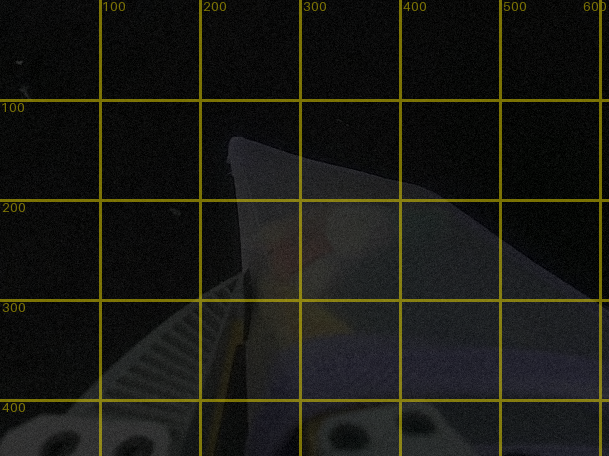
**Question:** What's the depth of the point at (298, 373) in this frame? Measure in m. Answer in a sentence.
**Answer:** From the viewpoint of this photo, the point at (298, 373) is 0.082 m away.

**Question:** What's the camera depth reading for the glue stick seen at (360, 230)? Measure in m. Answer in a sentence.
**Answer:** From the viewpoint of this photo, the glue stick seen at (360, 230) is 0.238 m away.

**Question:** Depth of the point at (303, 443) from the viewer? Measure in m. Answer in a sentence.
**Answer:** From the viewpoint of this photo, the point at (303, 443) is 0.076 m away.

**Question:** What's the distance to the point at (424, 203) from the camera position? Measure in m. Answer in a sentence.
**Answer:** From the lens, the point at (424, 203) is about 0.278 m away.

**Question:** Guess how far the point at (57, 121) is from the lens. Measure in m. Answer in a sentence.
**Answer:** In this image, the depth of the point at (57, 121) is roughly 0.262 m.

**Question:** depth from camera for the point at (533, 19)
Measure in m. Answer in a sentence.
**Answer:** The estimated depth of the point at (533, 19) from the camera is 0.288 m.

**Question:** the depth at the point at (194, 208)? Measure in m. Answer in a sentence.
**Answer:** In camera coordinates, the point at (194, 208) has a depth of 0.273 m.

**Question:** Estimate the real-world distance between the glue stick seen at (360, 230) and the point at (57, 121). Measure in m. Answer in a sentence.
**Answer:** A string stretched from the glue stick seen at (360, 230) to the point at (57, 121) would measure 0.192 m.

